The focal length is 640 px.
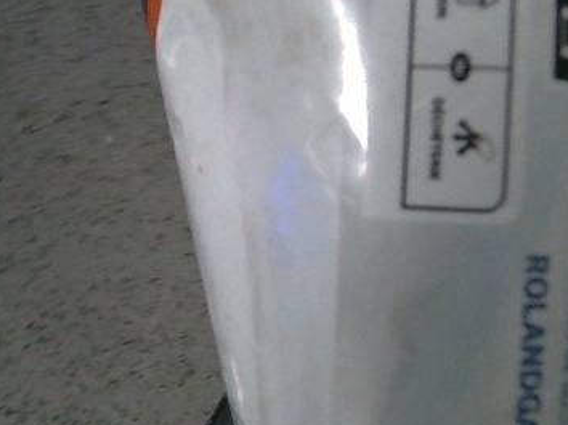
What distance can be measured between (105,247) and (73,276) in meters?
0.015

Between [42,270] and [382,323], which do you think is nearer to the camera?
[382,323]

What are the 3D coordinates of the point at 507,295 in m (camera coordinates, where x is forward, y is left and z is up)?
(0.055, -0.019, -0.007)

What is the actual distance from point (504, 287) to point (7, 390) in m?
0.207

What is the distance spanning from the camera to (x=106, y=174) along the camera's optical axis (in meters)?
0.232

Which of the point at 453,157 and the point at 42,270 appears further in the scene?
the point at 42,270

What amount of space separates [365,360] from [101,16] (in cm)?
21.4

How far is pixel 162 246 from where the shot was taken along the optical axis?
23.5cm

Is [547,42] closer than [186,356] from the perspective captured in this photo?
Yes

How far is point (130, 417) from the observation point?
22.8 centimetres

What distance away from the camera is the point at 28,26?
230 millimetres

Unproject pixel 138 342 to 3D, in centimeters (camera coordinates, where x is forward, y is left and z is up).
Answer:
(23.0, 5.3, -4.7)

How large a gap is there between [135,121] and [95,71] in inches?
0.93

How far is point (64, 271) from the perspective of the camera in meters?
0.225

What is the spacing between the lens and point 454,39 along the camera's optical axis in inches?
2.07

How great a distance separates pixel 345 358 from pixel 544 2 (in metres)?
0.034

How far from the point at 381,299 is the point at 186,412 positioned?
19.5cm

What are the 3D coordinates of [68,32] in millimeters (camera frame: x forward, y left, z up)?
(233, 80, 67)

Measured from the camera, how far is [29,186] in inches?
8.83

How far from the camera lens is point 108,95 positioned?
0.235 meters

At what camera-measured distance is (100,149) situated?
0.232 m
